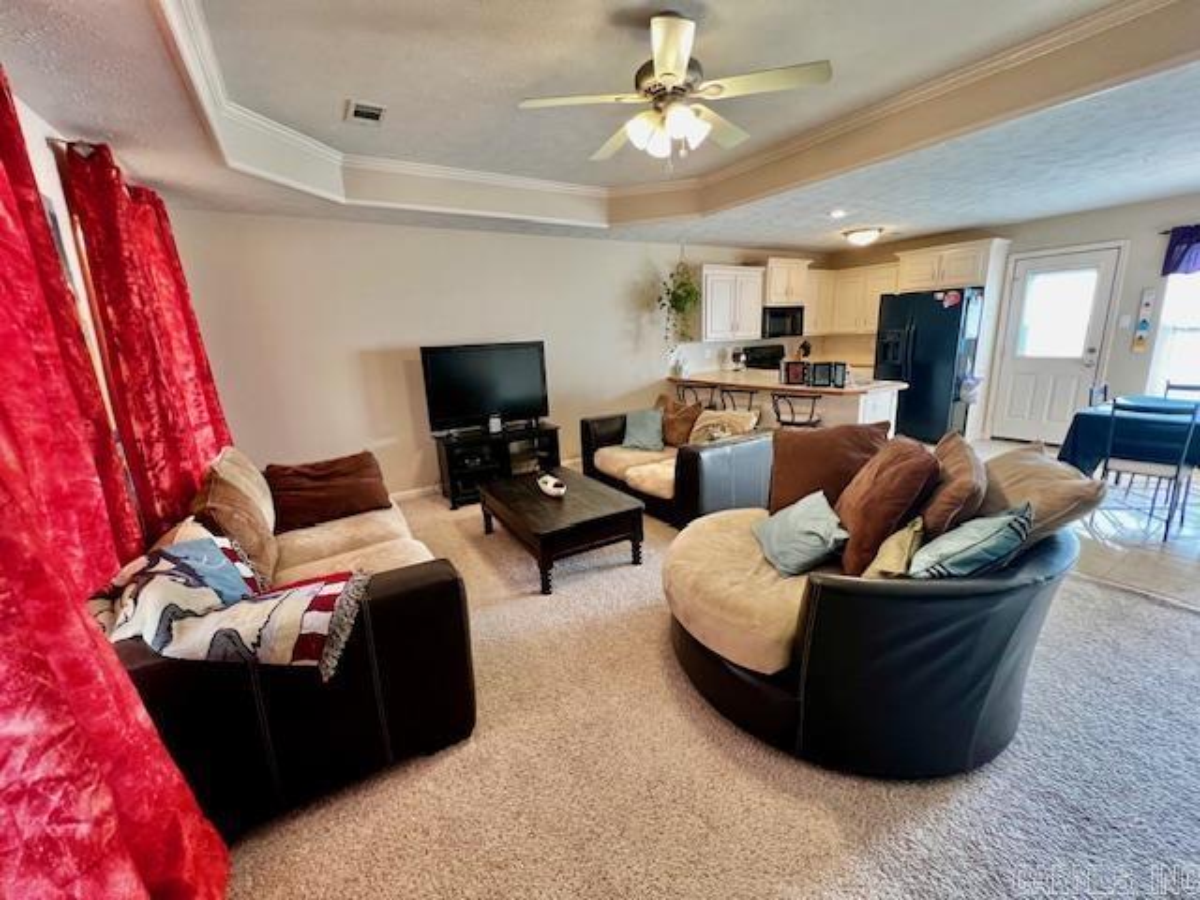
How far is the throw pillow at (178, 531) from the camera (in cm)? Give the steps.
Opposite edges: (151, 548), (211, 532)
True span ≈ 22.3 cm
Span in pixels = √((211 - 151)² + (548 - 532)²) = 62 px
Focal length ≈ 490 px
Depth = focal length · true span / span in pixels = 490 · 22.3 / 62 = 176.2 cm
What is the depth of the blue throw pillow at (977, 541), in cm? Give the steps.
Opposite edges: (908, 569), (1031, 528)
True span ≈ 37.6 cm
Span in pixels = √((1031 - 908)² + (569 - 528)²) = 130 px
Depth = focal length · true span / span in pixels = 490 · 37.6 / 130 = 141.7 cm
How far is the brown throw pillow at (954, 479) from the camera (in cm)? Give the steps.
Opposite edges: (951, 432), (930, 539)
True span ≈ 37.0 cm
Span in pixels = √((951 - 930)² + (539 - 432)²) = 109 px
Depth = focal length · true span / span in pixels = 490 · 37.0 / 109 = 166.3 cm
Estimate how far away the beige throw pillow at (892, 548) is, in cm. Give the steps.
Opposite edges: (921, 517), (881, 578)
True span ≈ 24.2 cm
Span in pixels = √((921 - 881)² + (578 - 517)²) = 73 px
Depth = focal length · true span / span in pixels = 490 · 24.2 / 73 = 162.4 cm
